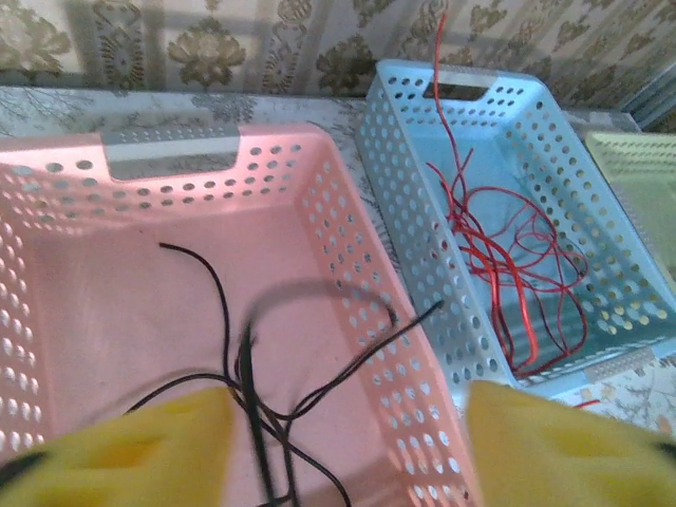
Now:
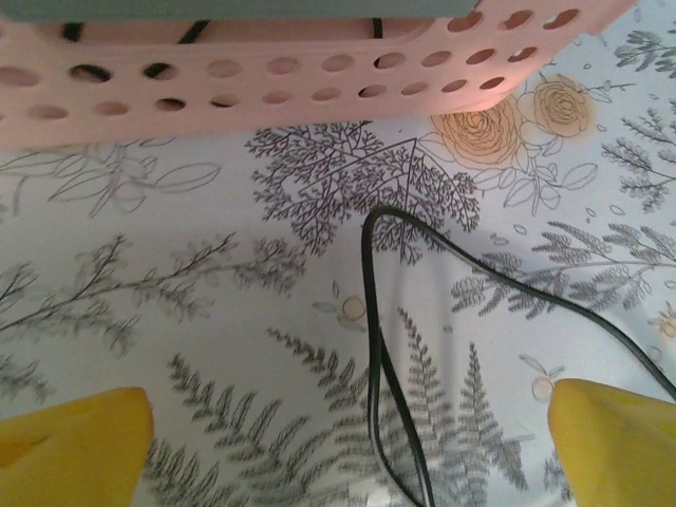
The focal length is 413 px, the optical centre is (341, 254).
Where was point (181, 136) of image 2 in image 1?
out of view
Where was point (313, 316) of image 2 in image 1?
out of view
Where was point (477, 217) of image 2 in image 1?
out of view
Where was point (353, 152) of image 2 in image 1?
out of view
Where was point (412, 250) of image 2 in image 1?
out of view
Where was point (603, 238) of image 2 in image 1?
out of view
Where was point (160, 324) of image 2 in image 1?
out of view
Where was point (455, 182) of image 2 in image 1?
out of view
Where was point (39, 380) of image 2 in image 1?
out of view
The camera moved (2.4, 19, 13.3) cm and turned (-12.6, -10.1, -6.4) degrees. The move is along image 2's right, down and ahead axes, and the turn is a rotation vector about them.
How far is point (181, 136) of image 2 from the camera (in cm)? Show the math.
Match in image 1: out of view, so can't triangulate
Depth ≈ 13.4 cm
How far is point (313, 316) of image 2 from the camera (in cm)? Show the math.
Match in image 1: out of view, so can't triangulate
Depth ≈ 13.1 cm
